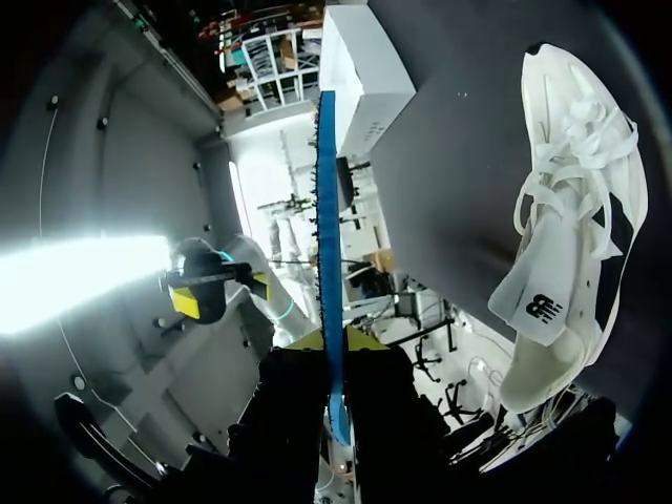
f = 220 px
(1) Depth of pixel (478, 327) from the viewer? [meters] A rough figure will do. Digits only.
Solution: 1.39
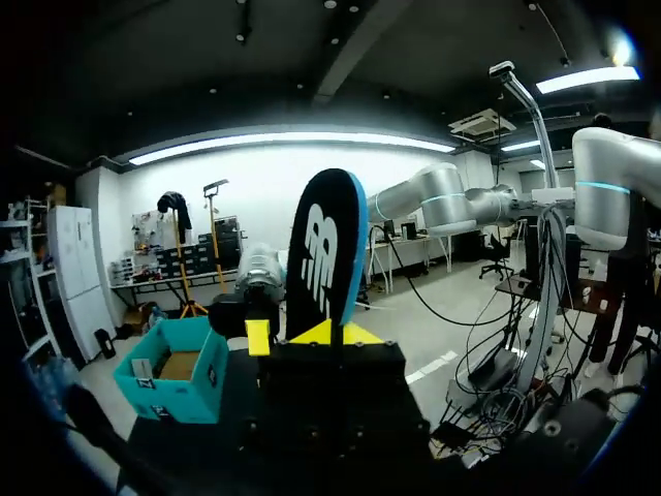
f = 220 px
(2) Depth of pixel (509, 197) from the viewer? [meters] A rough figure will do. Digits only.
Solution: 0.56
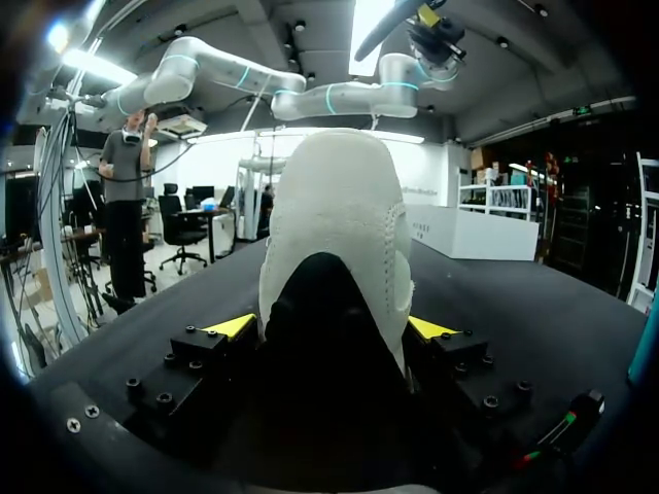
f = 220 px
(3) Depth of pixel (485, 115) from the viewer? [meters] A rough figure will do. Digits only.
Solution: 2.90
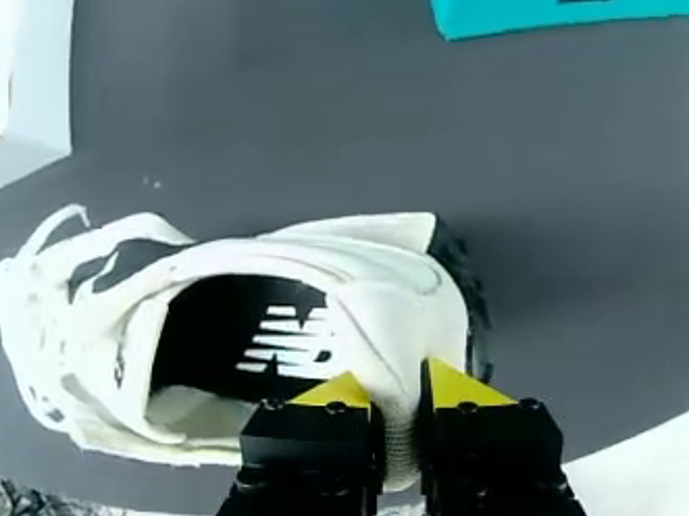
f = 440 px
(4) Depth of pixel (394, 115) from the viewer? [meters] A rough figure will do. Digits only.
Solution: 0.36
